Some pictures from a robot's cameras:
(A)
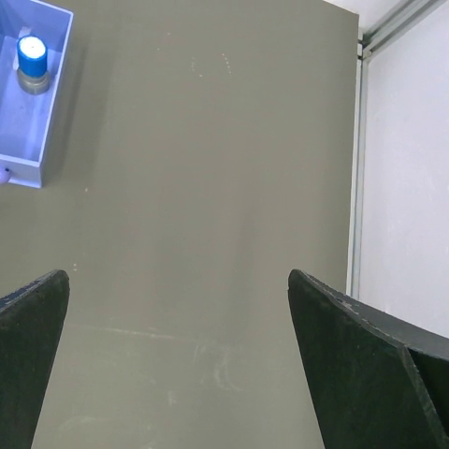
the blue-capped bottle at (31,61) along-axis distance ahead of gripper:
26.7 centimeters.
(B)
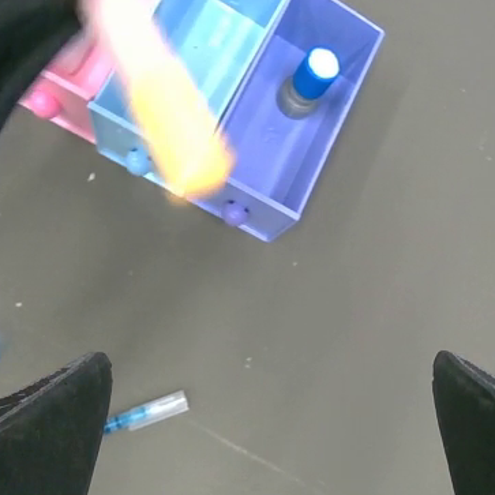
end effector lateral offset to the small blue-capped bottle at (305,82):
Right 2.0 centimeters.
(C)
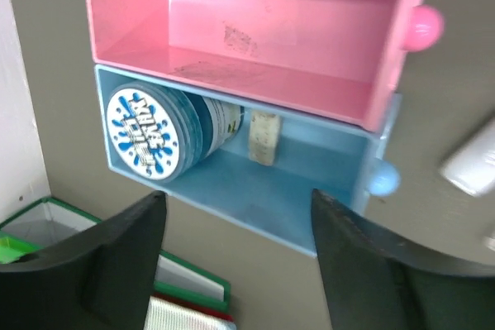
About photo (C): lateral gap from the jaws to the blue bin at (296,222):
Right 3.3 centimeters.
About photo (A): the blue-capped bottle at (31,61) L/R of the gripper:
Left.
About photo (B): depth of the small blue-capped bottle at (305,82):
39.2 centimeters.
